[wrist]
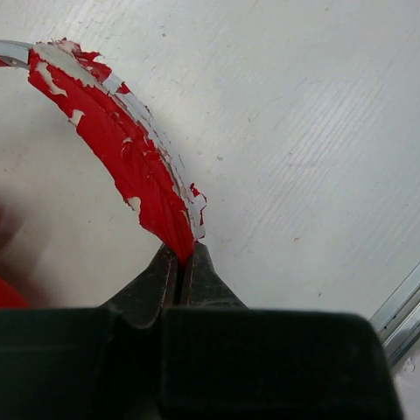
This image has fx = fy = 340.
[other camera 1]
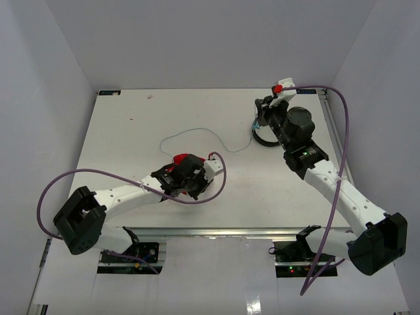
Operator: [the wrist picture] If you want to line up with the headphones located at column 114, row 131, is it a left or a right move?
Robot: left
